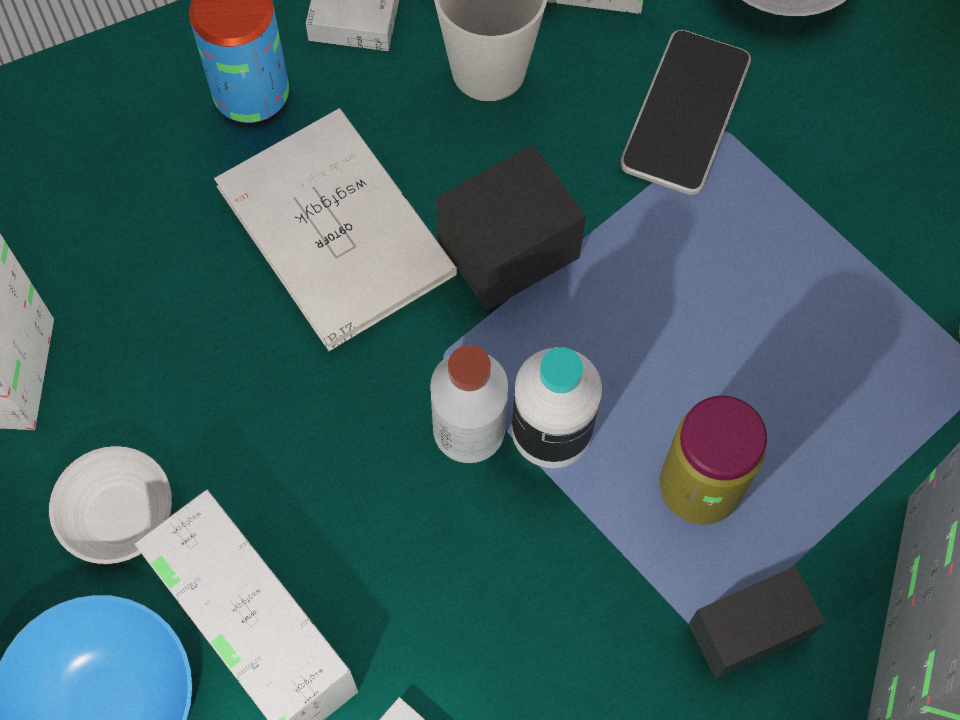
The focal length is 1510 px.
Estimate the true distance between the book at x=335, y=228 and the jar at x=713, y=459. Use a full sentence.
The book at x=335, y=228 and the jar at x=713, y=459 sit about 0.378 m from each other.
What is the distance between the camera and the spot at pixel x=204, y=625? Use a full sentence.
From the lens, the spot at pixel x=204, y=625 is about 1.030 m away.
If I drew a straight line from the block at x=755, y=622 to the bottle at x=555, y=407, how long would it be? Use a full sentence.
A straight line from the block at x=755, y=622 to the bottle at x=555, y=407 would be 0.209 m long.
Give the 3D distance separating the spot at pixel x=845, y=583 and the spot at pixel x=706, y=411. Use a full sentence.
The Euclidean distance from the spot at pixel x=845, y=583 to the spot at pixel x=706, y=411 measures 0.192 m.
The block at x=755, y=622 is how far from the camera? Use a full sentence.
Looking through the camera, the block at x=755, y=622 is about 1.074 m away.
